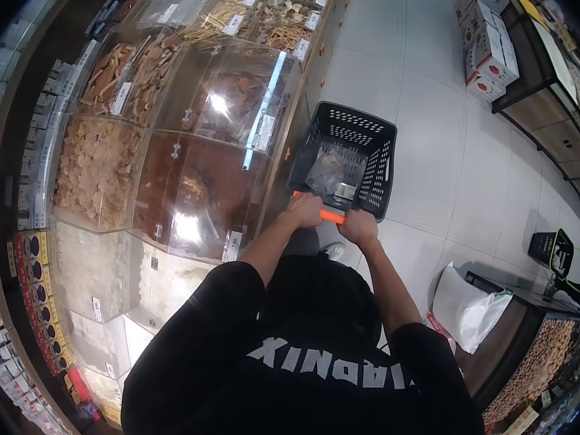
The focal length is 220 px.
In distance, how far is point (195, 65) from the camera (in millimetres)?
665

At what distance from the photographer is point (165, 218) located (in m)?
0.569

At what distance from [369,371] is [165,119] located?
2.894 feet

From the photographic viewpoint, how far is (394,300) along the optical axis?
1.268 ft

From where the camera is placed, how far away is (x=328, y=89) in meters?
1.441

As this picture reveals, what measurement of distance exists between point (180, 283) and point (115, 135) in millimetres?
535

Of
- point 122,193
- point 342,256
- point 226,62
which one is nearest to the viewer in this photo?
point 122,193

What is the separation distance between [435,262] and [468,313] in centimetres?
47.1

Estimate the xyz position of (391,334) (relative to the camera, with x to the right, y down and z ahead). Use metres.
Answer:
(0.195, 0.225, 0.356)

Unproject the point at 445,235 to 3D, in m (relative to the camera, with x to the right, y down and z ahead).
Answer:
(1.103, 0.119, 1.307)

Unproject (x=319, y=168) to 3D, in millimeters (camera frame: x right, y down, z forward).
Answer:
(155, -260, 1168)

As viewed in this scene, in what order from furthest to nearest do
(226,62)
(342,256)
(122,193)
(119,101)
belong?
(342,256) → (226,62) → (122,193) → (119,101)

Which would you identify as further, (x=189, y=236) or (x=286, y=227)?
(x=189, y=236)

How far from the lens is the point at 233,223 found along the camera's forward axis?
2.019ft

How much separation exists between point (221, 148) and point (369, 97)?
1289 millimetres

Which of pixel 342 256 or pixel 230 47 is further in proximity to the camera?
pixel 342 256

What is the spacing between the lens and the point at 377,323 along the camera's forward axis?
1.431 ft

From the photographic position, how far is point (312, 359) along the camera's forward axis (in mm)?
235

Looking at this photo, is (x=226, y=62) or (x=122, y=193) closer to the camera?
(x=122, y=193)

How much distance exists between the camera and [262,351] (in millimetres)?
226

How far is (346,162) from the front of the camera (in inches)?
50.68

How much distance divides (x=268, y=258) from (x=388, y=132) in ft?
2.707

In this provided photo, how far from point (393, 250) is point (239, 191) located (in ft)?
4.014
